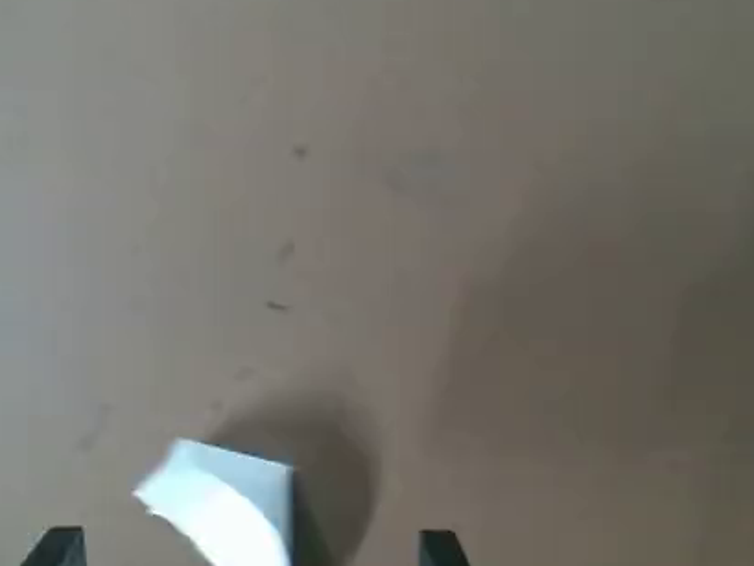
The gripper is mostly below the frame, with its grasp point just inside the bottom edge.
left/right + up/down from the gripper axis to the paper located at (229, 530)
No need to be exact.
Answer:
It's 1 cm left and 3 cm down.
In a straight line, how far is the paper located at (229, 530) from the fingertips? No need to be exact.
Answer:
The gap is 9 cm.
